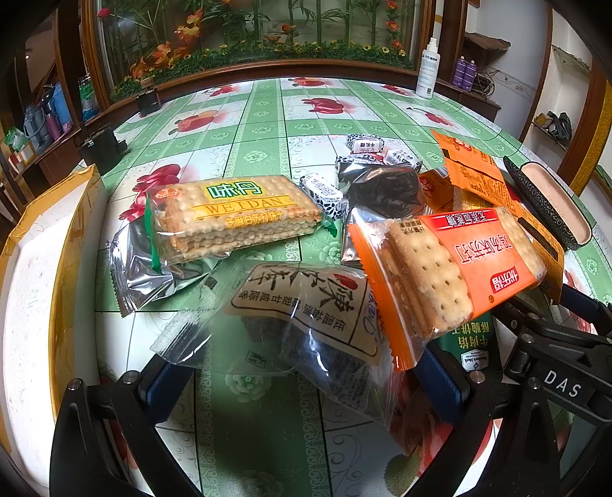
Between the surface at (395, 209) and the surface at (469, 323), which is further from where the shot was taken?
The surface at (395, 209).
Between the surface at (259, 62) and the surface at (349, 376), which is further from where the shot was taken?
The surface at (259, 62).
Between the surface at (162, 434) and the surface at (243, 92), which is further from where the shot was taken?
The surface at (243, 92).
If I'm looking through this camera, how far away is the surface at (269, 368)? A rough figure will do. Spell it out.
Eighty-nine millimetres.
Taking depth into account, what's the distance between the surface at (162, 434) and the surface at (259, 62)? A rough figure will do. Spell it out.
One thousand two hundred seventy-four millimetres.
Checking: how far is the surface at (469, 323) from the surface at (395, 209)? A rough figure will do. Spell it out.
Eighty-three millimetres.
